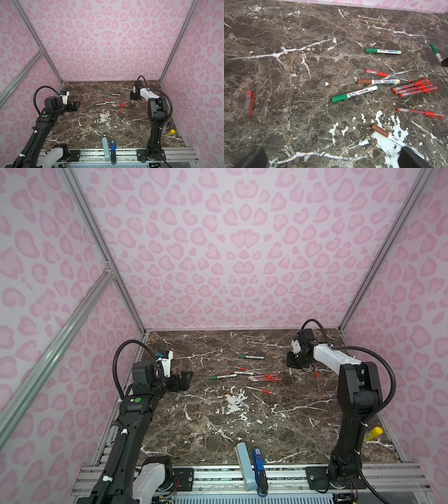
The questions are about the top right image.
By how much, and which way, is the red pens near x=415, y=87 off to the side of the gripper in cm? Use signs: + is right.

25.5

Is the loose red cap near x=248, y=100 to your left, gripper-wise?

Yes.

Estimate the camera's range to the loose red cap near x=248, y=100. (Unit: cm)

28.3

